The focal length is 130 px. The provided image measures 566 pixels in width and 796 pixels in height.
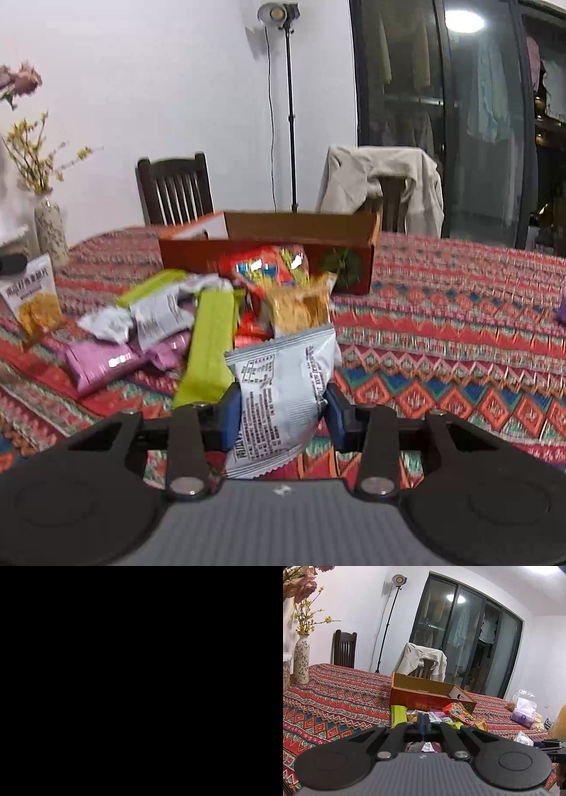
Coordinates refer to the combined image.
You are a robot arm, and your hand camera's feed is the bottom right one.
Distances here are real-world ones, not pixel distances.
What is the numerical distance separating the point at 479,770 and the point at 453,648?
2.692m

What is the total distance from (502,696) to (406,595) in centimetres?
278.2

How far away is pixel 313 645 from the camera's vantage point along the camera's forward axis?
51.6cm

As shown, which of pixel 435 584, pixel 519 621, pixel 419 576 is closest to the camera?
pixel 419 576

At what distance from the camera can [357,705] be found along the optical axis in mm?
371

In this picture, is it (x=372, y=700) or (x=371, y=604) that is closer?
(x=372, y=700)

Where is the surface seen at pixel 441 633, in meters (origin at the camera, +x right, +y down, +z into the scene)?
(0.329, -0.918, 2.270)

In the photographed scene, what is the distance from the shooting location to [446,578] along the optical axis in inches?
67.60

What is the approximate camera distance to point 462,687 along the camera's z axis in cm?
241.1

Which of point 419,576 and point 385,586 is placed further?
point 419,576

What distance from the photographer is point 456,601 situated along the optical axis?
1.955 meters

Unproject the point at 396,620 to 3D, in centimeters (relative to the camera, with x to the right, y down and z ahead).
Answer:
(-39.3, -93.5, 176.6)

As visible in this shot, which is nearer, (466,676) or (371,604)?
(371,604)

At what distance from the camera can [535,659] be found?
7.332 ft

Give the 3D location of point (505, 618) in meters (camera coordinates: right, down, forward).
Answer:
(1.725, -1.374, 2.147)

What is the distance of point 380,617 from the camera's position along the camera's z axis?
5.237ft

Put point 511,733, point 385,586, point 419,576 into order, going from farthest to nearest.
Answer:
point 419,576 → point 385,586 → point 511,733

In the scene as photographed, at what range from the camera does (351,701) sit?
378 millimetres

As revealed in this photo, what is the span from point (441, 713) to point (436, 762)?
1.263 feet

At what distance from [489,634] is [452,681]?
1579mm

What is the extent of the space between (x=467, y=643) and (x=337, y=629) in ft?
7.779

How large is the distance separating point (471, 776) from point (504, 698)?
3154 mm

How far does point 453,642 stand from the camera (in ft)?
8.295
